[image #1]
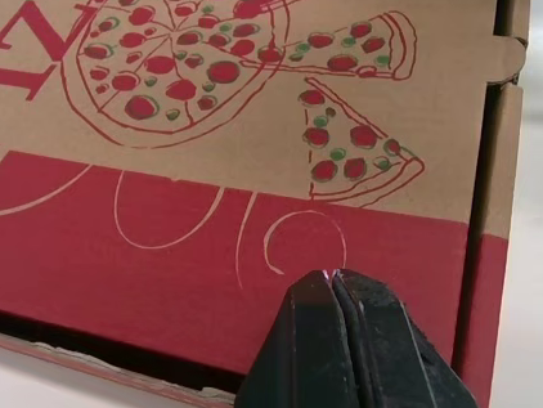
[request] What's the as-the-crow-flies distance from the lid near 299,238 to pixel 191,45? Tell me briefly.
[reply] Straight line: 8.6 cm.
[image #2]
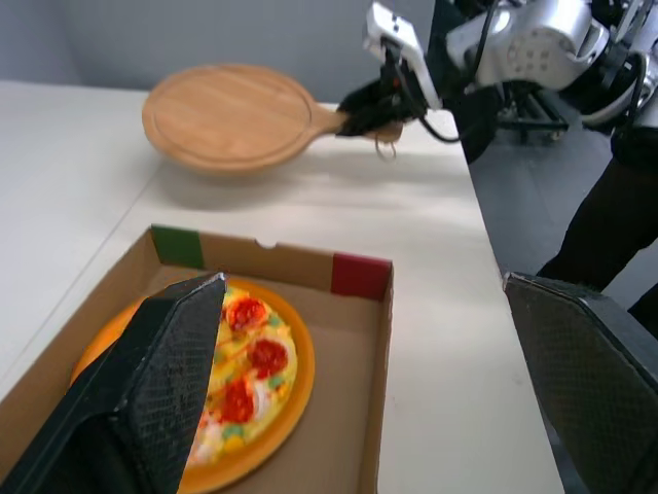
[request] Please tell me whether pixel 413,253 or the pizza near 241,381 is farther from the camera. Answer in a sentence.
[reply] The farther one is pixel 413,253.
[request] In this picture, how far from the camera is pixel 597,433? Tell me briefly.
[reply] 6.8 cm or so.
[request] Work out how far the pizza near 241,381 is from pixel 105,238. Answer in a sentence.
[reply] I get 22.6 cm.
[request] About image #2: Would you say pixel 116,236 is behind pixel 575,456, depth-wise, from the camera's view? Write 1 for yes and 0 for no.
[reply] 1
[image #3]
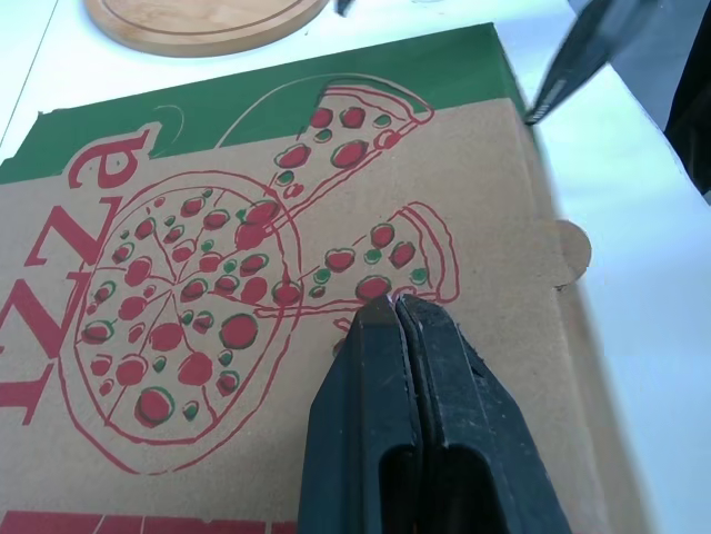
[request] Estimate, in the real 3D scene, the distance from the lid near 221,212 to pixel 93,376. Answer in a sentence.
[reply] That's roughly 5.9 cm.
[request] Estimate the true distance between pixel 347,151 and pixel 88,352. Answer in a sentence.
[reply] They're about 9.7 cm apart.
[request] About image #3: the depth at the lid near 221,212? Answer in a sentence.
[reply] I'd say 14.1 cm.
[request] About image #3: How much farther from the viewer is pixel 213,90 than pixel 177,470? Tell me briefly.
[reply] Roughly 8.1 cm.
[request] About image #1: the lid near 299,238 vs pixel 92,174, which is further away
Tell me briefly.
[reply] Looks like pixel 92,174.
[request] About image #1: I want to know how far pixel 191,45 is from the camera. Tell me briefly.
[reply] 17.2 cm, roughly.
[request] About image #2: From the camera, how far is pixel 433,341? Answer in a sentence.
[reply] Pixel 433,341 sits about 32.4 cm away.
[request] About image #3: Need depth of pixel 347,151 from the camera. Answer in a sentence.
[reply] It's roughly 14.2 cm from the lens.
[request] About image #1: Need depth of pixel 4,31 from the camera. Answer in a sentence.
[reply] It's 18.8 cm away.
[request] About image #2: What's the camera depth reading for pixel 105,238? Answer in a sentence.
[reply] I'd say 39.9 cm.
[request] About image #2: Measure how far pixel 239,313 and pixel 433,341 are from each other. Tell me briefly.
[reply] About 15.5 cm, straight-line.
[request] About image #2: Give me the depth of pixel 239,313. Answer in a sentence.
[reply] It's about 31.4 cm away.
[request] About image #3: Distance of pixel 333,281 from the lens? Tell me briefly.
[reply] Estimated at 11.7 cm.
